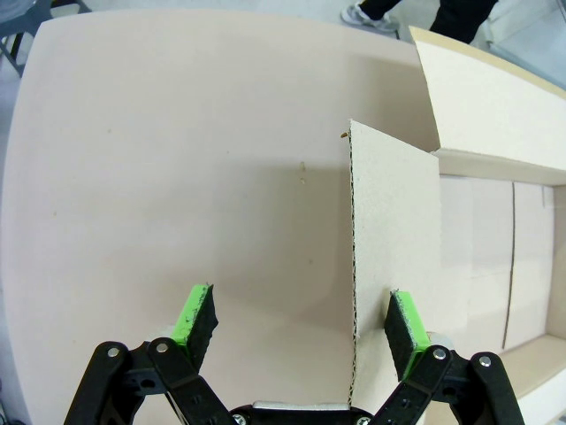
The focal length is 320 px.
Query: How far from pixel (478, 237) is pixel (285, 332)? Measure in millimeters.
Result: 260mm.
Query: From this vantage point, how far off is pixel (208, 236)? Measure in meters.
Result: 0.290m.
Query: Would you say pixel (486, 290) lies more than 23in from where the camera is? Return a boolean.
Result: False
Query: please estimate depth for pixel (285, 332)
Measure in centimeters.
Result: 30.1cm.
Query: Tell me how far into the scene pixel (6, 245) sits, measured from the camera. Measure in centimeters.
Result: 24.8cm.
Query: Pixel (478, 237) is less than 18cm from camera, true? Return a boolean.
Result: False
